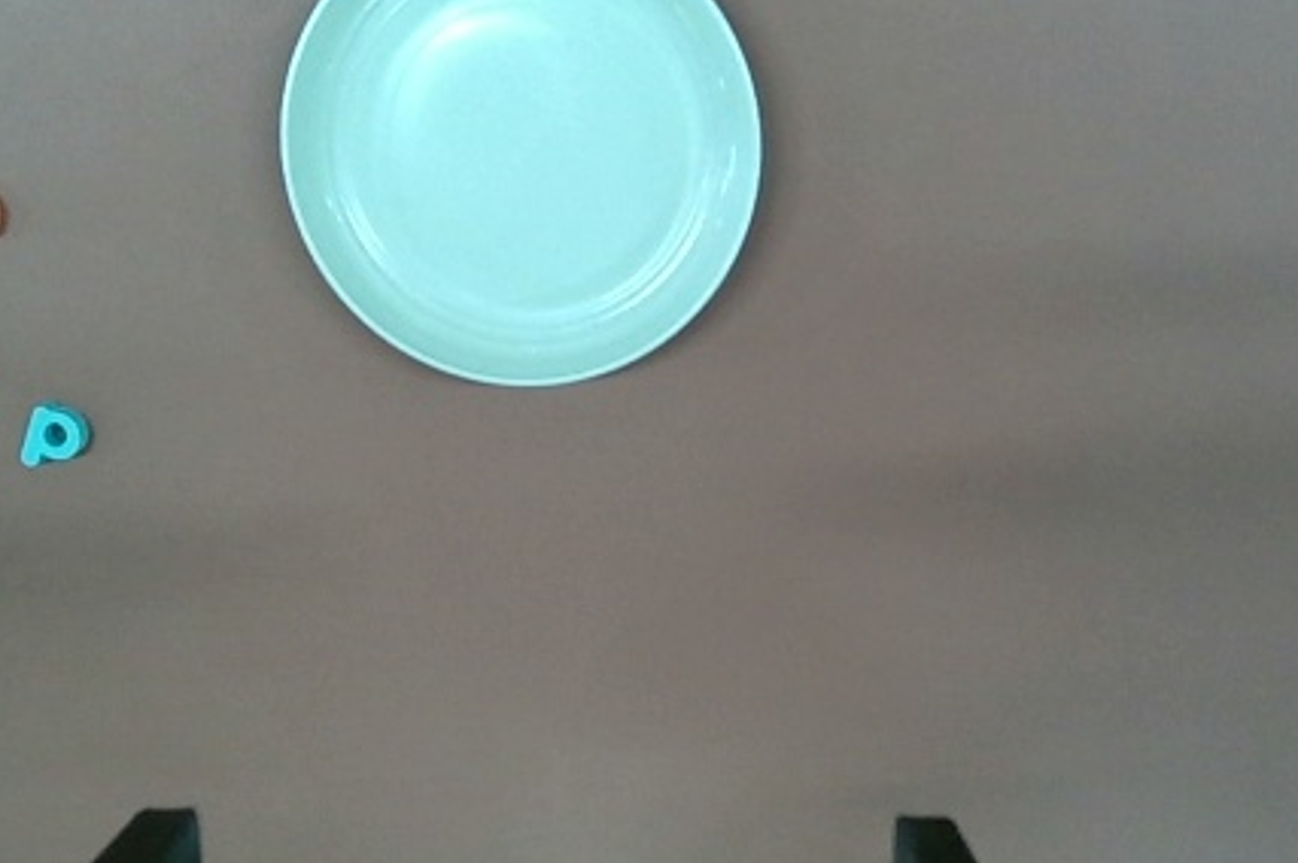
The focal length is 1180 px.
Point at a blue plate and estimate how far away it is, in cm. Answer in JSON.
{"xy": [518, 120], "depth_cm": 50.2}
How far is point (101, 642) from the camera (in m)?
0.586
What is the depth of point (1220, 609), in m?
0.570
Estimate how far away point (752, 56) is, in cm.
49.6
